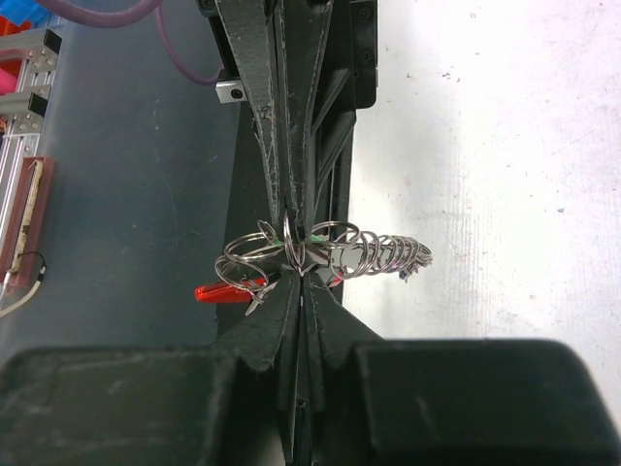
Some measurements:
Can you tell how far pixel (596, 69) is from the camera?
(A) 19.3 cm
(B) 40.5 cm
B
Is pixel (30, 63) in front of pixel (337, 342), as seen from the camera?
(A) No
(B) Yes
A
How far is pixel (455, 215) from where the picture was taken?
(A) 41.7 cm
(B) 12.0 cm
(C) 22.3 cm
A
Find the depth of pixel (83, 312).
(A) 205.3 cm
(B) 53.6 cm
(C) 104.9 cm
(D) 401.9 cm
B
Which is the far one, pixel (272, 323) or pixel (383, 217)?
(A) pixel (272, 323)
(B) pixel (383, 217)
B
